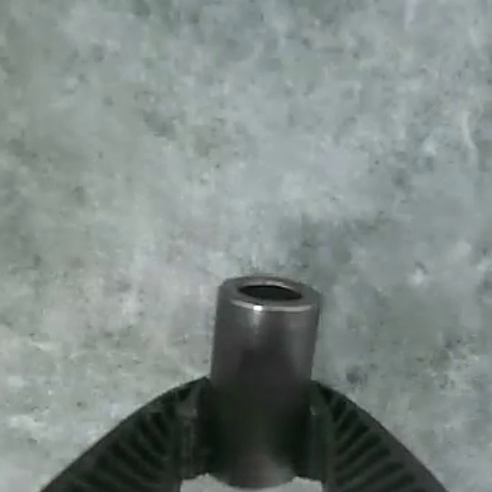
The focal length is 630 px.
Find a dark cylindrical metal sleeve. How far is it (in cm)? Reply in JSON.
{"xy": [268, 316], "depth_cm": 10.9}
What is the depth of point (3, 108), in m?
0.127
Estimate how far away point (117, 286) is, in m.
0.136
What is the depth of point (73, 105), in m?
0.128
